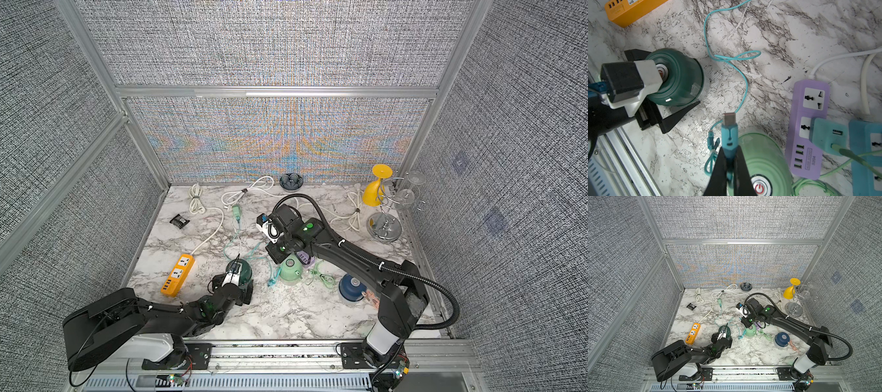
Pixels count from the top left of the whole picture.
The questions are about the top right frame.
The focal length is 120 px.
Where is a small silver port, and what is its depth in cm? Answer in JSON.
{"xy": [669, 99], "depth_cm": 15.9}
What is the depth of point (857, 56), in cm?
24.8
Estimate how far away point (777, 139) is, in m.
0.247
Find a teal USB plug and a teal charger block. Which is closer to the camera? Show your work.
Teal USB plug: pixel (729, 135), depth: about 7.8 cm
Teal charger block: pixel (826, 135), depth: about 16.9 cm
Compare the depths: 7.8 < 16.9
Answer: teal USB plug
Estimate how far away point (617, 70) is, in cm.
11.3
